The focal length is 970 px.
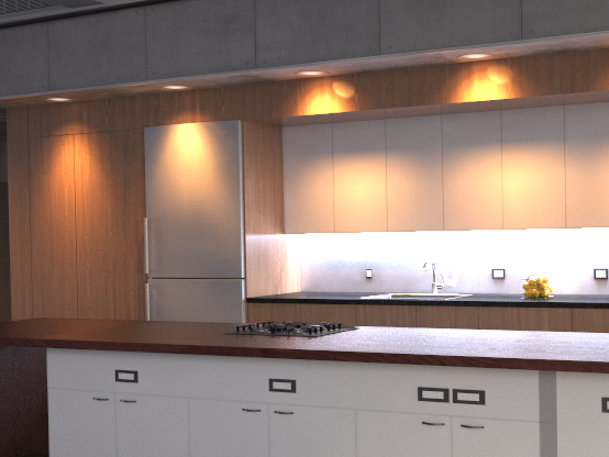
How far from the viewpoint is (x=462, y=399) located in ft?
14.8

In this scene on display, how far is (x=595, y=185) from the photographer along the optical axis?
6800mm

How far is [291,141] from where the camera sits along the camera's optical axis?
816 centimetres

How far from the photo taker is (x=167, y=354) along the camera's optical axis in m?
5.43

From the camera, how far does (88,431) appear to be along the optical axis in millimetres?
5735

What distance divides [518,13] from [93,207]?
13.7 feet

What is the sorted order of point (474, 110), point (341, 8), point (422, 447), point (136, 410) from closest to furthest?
1. point (422, 447)
2. point (136, 410)
3. point (341, 8)
4. point (474, 110)

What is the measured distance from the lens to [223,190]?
778cm

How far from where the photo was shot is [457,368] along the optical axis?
14.8 feet

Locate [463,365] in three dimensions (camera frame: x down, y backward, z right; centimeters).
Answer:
(62, -437, 72)

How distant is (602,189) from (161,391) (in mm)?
3401

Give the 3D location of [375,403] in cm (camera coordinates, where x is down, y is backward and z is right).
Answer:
(86, -475, 35)

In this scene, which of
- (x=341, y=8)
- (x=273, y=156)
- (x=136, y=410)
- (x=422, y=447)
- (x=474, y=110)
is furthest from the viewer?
(x=273, y=156)

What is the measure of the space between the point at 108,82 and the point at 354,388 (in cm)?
398

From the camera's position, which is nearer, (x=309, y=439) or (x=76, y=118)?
(x=309, y=439)

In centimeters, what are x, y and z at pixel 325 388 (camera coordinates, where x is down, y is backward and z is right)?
(80, -490, 11)

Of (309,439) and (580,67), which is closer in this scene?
(309,439)

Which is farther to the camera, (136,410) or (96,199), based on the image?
(96,199)

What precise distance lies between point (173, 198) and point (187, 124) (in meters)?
0.61

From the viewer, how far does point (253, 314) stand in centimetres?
770

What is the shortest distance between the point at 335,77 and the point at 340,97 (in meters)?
0.15

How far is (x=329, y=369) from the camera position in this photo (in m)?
4.89

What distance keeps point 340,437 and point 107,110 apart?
4546 millimetres
